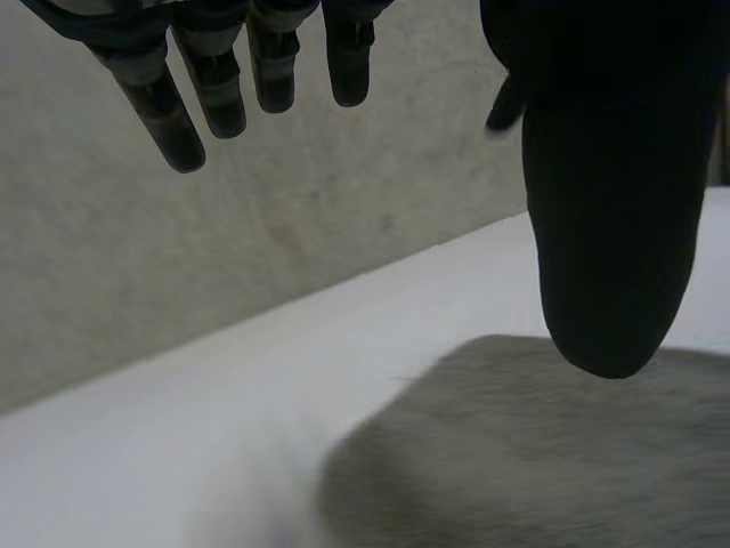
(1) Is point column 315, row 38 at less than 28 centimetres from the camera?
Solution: no
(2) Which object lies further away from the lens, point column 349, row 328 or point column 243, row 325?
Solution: point column 243, row 325
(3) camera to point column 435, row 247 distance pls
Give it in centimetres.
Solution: 82
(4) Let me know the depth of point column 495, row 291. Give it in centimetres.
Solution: 54
